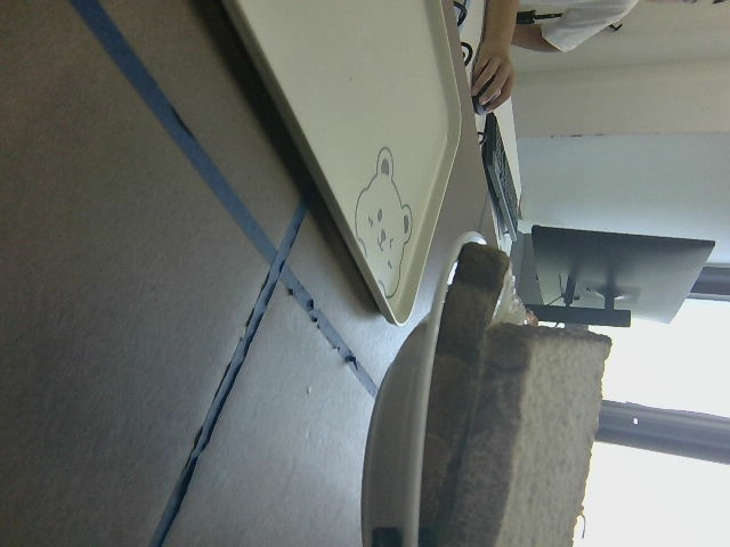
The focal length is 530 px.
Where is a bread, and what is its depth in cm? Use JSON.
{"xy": [516, 390], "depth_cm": 16.1}
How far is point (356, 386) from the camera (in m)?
0.39
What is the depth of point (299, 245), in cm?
30.4
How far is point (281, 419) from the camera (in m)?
0.30
